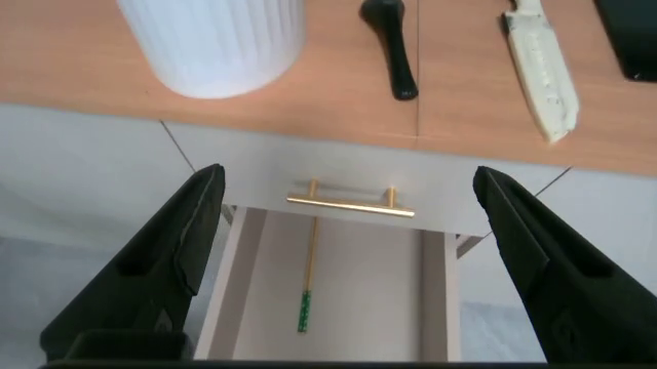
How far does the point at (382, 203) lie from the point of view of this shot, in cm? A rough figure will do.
Maybe 37 centimeters.
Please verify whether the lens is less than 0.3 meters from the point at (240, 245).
No.
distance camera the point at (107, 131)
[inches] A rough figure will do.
12 inches or so.
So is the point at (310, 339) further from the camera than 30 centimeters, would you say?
Yes.
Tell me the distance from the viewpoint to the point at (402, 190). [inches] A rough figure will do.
Depth: 13 inches.
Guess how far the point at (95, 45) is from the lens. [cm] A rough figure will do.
33 centimeters.
